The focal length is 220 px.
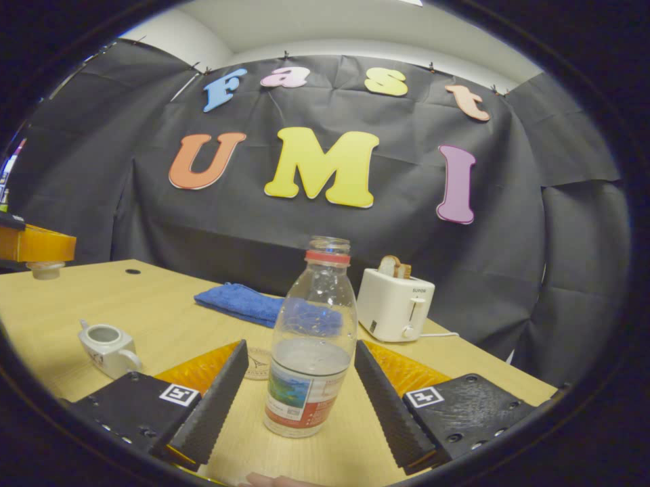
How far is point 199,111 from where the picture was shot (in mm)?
797

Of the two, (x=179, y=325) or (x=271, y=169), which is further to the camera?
(x=271, y=169)

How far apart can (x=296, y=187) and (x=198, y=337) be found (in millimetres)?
582

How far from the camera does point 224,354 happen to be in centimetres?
11.1

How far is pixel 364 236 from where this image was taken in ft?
2.204

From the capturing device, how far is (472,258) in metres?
0.621

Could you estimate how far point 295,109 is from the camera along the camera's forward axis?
730 millimetres

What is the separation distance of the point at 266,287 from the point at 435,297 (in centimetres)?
57.5

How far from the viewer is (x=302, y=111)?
72.4 cm

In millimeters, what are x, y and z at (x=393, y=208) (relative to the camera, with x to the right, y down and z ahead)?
(218, -125, 661)

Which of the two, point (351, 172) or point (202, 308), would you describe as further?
point (351, 172)

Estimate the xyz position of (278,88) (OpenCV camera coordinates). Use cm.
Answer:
(-19.0, -81.0, 74.6)

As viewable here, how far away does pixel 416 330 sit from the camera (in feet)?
1.437

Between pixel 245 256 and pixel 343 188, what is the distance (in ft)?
1.358

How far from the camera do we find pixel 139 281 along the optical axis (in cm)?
45.3

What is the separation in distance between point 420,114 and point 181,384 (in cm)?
100.9

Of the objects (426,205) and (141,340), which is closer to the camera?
(141,340)
